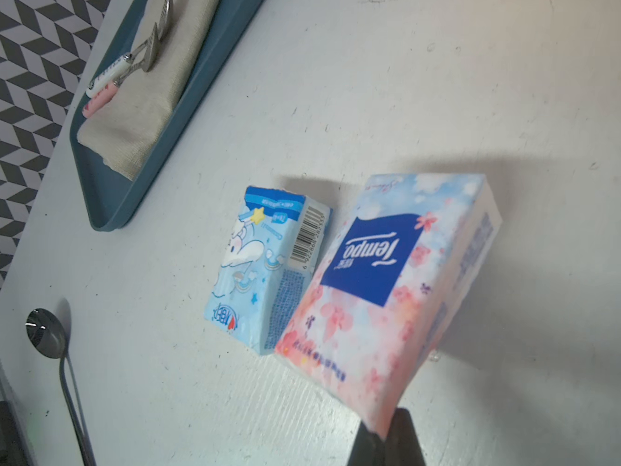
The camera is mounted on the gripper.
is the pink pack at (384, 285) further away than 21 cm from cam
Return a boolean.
False
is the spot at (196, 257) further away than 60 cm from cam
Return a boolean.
False
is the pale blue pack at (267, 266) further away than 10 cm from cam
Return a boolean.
True
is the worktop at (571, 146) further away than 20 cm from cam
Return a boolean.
False
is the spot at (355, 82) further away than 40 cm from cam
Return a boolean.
False
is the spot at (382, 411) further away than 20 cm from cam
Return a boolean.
False
